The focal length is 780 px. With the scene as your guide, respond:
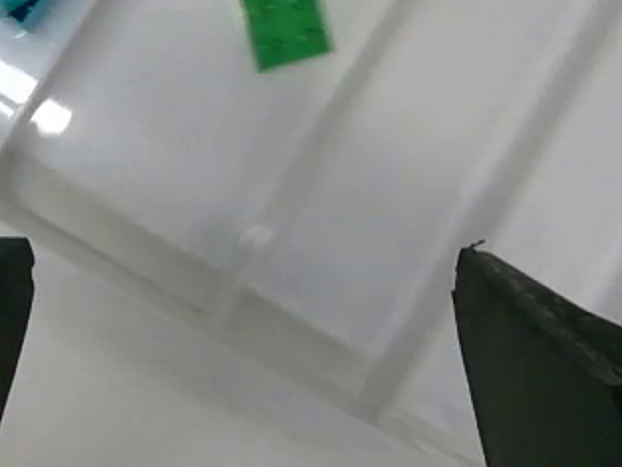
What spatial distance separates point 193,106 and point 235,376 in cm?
12.0

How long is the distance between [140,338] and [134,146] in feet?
0.27

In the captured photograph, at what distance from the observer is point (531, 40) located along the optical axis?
36.2 centimetres

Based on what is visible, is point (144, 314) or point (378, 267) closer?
point (144, 314)

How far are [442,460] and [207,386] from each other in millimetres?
119

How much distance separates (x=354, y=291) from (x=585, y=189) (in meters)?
0.12

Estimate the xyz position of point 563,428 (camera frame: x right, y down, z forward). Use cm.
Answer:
(3.0, 2.3, 9.7)

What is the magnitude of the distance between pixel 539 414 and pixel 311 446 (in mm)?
267

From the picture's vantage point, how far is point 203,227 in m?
0.33

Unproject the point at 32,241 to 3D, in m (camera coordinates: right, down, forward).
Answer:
(-0.115, 0.003, 0.318)

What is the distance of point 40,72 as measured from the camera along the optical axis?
30.6cm

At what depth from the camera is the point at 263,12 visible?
1.038 ft

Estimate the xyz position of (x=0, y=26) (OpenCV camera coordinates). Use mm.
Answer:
(-124, -82, 300)

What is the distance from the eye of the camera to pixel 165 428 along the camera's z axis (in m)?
0.34

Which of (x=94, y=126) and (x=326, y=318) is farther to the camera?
(x=326, y=318)

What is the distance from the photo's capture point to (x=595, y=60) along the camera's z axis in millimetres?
372

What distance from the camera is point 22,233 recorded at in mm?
314

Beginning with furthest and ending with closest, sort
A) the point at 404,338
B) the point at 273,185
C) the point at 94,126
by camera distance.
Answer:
the point at 404,338 > the point at 273,185 > the point at 94,126

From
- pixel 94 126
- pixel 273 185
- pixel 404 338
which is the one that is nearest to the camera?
pixel 94 126

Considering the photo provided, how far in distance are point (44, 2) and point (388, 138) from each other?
0.512 ft

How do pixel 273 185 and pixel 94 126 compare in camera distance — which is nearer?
pixel 94 126

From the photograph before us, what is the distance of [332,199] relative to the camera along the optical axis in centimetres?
34.6

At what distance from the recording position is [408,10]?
344 mm
